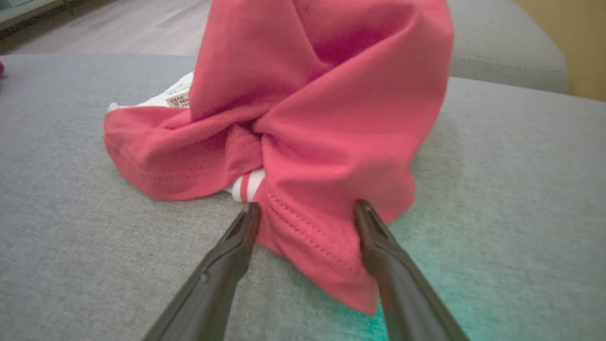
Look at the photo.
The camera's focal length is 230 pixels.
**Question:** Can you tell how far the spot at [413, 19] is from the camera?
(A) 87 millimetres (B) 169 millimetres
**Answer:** A

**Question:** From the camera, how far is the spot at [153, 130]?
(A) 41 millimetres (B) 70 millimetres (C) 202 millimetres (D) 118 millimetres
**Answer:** D

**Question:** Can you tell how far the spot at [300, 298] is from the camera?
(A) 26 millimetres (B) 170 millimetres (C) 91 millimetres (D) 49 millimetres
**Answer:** C

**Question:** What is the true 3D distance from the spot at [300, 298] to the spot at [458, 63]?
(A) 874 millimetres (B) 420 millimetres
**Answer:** B

